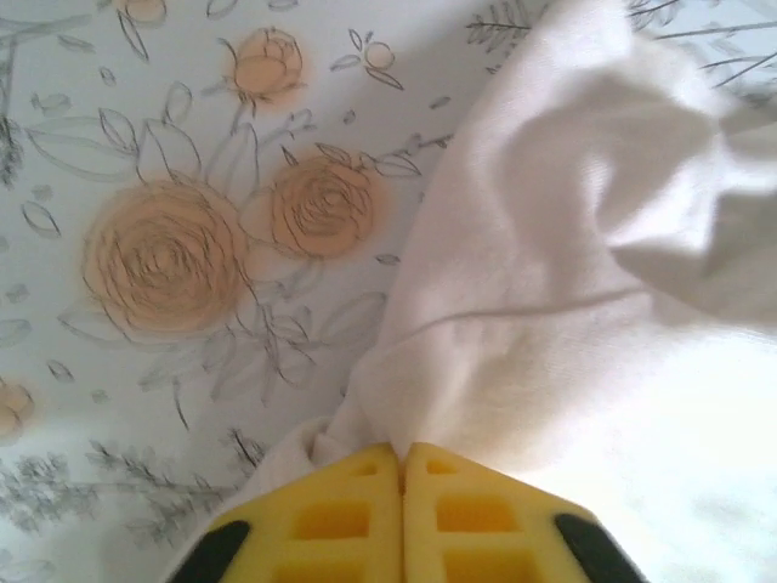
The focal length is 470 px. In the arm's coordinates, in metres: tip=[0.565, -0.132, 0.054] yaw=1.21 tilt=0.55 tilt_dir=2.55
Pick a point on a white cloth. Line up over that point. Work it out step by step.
White cloth: pixel (578, 339)
Going straight down, the gripper lands at: (385, 432)
Gap right in the picture ≈ 0.044 m
Gap up in the picture ≈ 0.024 m
Picture right, in the arm's axes = (cos(yaw), sin(yaw)) = (cos(1.21), sin(1.21)) = (0.353, 0.936)
Picture up, in the arm's axes = (-sin(yaw), cos(yaw)) = (-0.936, 0.353)
Move = gap right · picture right + gap up · picture up = 0.044 · (0.353, 0.936) + 0.024 · (-0.936, 0.353) = (-0.007, 0.050) m
New position = tip + move = (0.565, -0.132) + (-0.007, 0.050) = (0.558, -0.082) m
Length of the move = √((-0.007)² + 0.050²) = 0.050 m
Lined up before moving (within 0.02 m)? 0.050 ≥ 0.02, so no
